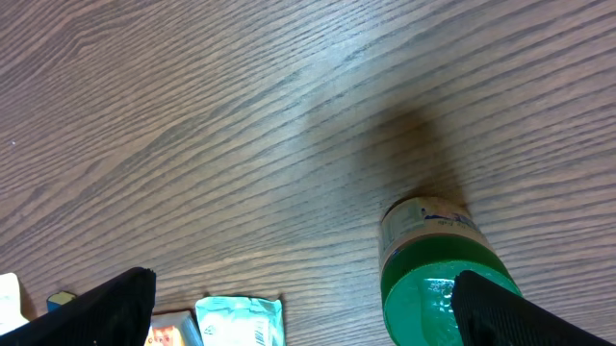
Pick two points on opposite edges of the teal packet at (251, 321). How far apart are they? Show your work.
Real span ~ 7.8 cm
Endpoints: (197, 321), (283, 321)
Apparent span = 283 - 197 = 86 px
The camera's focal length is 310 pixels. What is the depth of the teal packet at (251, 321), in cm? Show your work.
Depth = focal length * real span / apparent span = 310 * 7.8 / 86 = 28.1 cm
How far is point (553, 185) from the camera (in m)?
0.200
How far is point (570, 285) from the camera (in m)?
0.217
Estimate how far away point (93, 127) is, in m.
0.258
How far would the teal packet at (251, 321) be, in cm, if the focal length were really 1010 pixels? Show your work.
Depth = focal length * real span / apparent span = 1010 * 7.8 / 86 = 91.6 cm
